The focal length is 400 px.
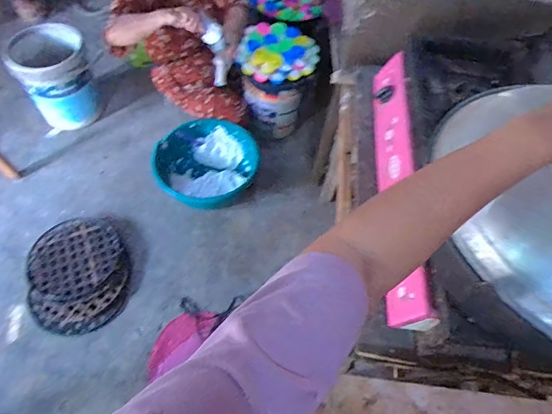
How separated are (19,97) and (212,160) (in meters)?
1.045

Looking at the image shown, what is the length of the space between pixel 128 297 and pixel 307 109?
116.5 centimetres

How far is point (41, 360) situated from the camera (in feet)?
4.439

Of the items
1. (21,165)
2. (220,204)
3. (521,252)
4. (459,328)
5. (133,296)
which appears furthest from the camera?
(21,165)

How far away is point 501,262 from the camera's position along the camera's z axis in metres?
0.462

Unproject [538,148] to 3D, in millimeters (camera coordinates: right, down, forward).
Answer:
(232, -52, 354)

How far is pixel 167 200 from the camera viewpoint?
160.4 cm

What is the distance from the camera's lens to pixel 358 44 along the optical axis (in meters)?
1.191

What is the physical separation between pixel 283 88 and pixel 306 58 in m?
0.160

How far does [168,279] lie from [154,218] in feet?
0.858

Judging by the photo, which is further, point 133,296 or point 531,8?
point 133,296

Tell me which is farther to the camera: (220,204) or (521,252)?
(220,204)

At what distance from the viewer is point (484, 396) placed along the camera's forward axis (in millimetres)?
515

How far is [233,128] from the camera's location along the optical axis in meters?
1.829

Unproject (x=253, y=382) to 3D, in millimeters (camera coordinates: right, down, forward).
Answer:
(-12, 94, 214)

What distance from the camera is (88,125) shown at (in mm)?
1917

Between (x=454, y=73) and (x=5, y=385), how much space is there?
165.9 centimetres

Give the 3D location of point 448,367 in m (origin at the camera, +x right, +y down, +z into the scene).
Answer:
(0.318, 0.296, 0.740)

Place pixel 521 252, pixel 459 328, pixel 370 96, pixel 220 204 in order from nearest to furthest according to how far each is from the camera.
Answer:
pixel 521 252, pixel 459 328, pixel 370 96, pixel 220 204

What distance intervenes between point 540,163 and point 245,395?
1.077ft

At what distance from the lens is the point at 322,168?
1.751m

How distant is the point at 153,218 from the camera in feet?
5.357

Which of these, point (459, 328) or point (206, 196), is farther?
point (206, 196)
